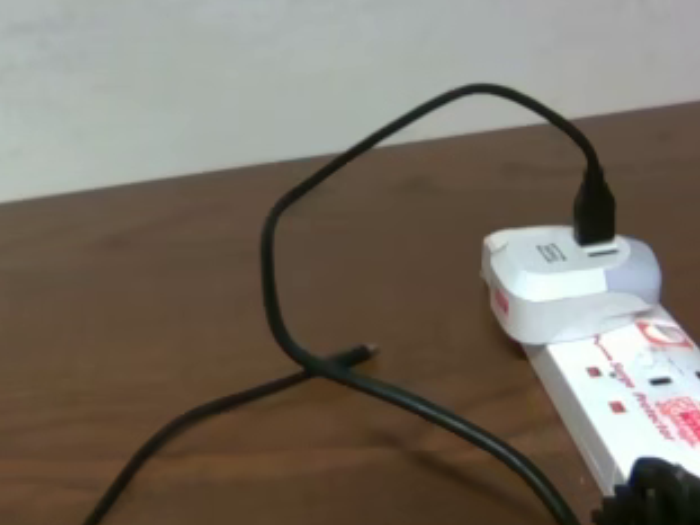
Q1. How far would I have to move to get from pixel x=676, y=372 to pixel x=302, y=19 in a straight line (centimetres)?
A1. 37.3

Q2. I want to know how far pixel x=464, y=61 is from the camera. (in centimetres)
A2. 59.4

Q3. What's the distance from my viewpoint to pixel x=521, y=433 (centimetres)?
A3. 33.4

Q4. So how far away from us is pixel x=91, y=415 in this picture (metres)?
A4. 0.360

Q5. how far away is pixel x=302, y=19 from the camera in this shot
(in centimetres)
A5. 56.0

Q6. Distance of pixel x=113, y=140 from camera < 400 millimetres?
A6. nope

